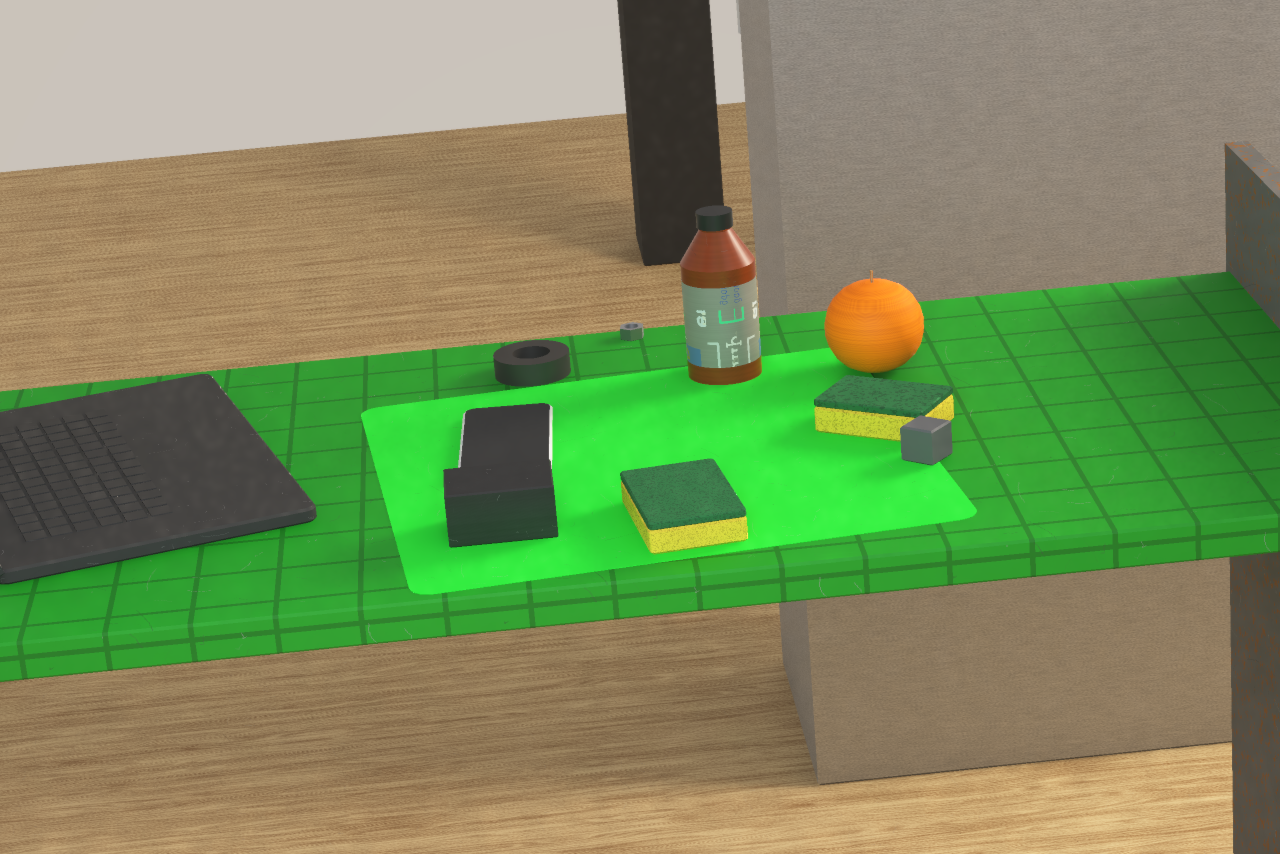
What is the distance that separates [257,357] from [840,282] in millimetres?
2175

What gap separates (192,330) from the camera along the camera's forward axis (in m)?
5.75

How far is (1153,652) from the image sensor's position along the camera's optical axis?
380.1 centimetres

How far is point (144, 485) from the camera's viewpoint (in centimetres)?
239.0

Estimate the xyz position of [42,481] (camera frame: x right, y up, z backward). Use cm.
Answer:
(-46.7, -4.3, -241.6)

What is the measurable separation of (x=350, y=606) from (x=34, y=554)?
0.875ft

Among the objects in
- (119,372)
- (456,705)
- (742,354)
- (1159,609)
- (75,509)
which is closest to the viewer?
(75,509)

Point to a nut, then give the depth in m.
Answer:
(631, 331), 2.663 m

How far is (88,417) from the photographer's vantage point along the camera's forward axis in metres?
2.55

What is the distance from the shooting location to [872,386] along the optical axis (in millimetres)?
2429

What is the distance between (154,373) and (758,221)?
1948 millimetres

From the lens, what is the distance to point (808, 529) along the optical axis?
7.336ft

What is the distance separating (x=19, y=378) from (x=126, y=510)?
3311 mm

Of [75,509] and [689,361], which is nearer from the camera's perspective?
[75,509]

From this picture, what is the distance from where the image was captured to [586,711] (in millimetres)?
4084

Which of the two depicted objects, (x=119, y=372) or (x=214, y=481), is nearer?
(x=214, y=481)

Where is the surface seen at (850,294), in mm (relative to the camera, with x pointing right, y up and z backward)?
(171, 108, -2514)

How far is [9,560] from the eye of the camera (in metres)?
2.27
